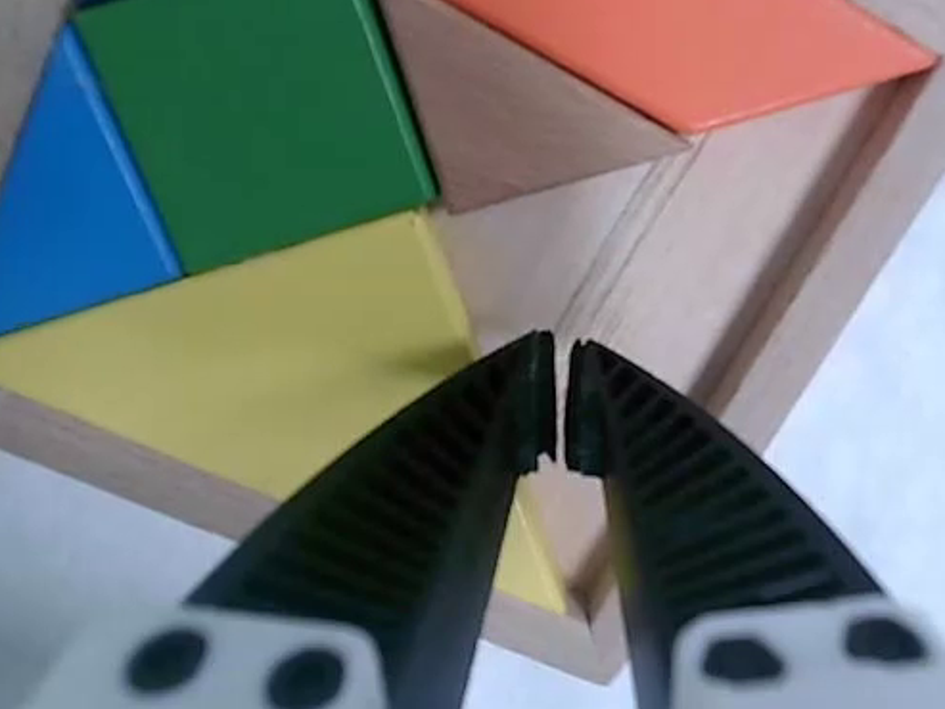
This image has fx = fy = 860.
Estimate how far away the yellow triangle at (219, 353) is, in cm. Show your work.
Real size ≈ 3.5 cm
Opposite edges: (195, 276), (263, 491)
Size in the image = √((263 − 195)² + (491 − 276)²) = 225 px
Distance from the camera = focal length × real size / size in the image = 860 × 3.5 / 225 = 13.4 cm
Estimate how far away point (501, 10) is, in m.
0.11
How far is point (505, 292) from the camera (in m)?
0.13
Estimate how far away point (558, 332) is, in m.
0.13
